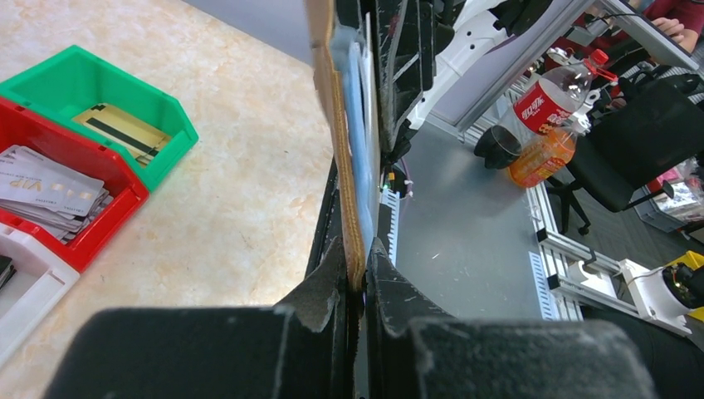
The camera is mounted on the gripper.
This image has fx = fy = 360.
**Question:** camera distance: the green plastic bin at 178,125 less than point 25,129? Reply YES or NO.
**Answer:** NO

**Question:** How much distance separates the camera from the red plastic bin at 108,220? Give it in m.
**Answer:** 0.400

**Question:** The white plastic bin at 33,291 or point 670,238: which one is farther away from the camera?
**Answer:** point 670,238

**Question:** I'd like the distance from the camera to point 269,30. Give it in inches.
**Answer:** 31.4

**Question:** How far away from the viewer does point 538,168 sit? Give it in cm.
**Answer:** 88.0

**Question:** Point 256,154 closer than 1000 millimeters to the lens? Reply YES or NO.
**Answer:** YES

